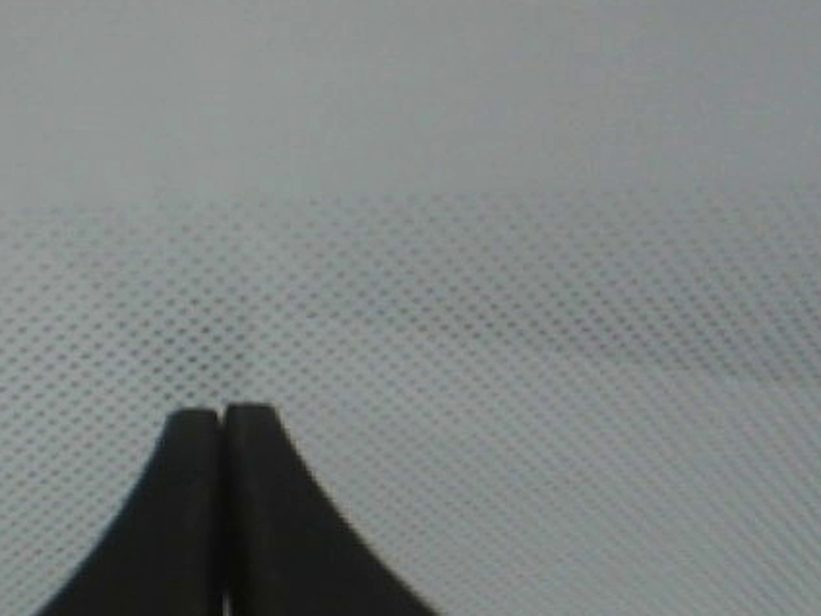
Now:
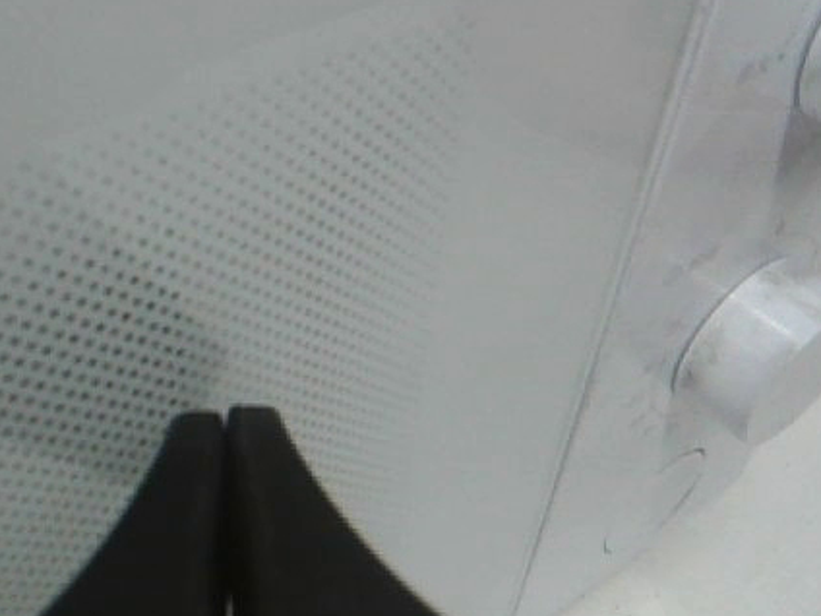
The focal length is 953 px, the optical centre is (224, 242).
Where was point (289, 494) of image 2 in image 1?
on the gripper
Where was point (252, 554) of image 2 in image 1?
on the gripper
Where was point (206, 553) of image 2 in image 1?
on the gripper
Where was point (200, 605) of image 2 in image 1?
on the gripper
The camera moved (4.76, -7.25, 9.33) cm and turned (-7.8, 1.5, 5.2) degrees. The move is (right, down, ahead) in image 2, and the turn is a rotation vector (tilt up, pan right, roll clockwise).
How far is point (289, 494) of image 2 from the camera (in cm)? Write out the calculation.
In image 1: it moves with the camera, so can't triangulate
Estimated depth ≈ 9.4 cm
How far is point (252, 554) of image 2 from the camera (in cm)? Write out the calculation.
In image 1: it moves with the camera, so can't triangulate
Estimated depth ≈ 8.5 cm
